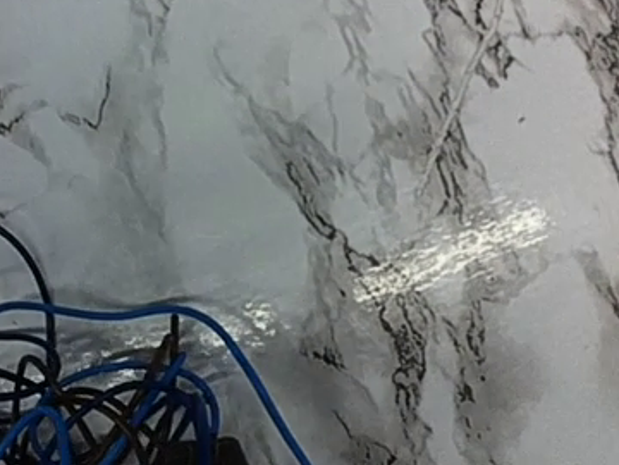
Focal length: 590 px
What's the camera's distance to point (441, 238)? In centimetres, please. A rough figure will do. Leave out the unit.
14

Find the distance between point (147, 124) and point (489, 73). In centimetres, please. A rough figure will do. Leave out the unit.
9

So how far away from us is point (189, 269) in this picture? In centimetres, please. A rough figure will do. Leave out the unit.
14

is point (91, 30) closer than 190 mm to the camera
yes

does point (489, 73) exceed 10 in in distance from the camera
no

